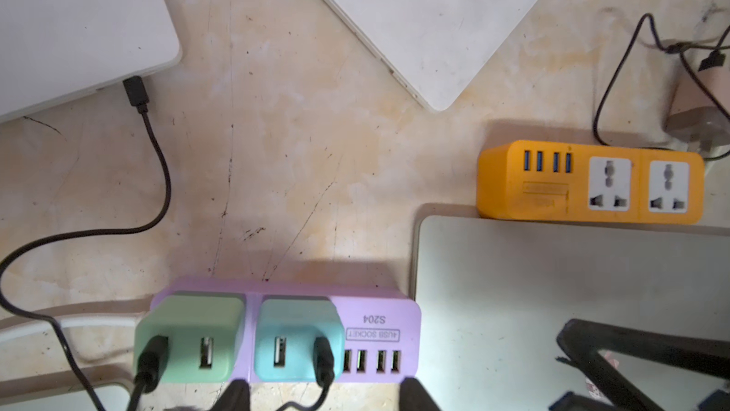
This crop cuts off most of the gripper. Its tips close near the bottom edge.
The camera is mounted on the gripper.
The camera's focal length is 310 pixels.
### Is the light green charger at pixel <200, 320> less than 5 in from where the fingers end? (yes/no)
yes

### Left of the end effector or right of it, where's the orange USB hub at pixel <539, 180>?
right

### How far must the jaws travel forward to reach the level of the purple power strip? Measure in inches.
3.2

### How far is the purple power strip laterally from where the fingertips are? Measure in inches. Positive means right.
1.4

